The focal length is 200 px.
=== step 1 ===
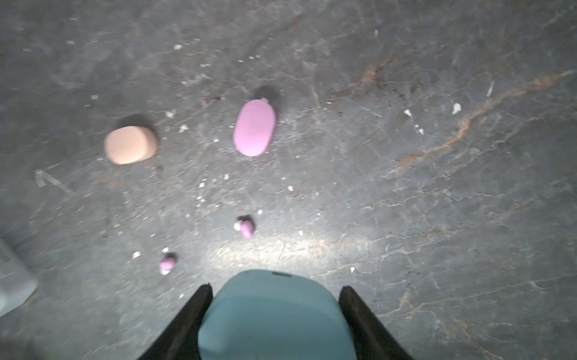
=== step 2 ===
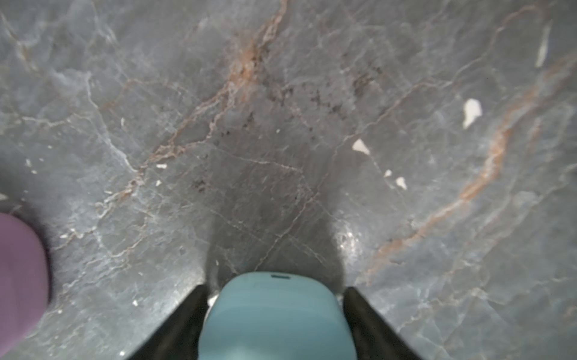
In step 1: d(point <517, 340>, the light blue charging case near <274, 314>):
0.36m
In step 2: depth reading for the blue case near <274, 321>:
0.07m
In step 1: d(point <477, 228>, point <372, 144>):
0.15m
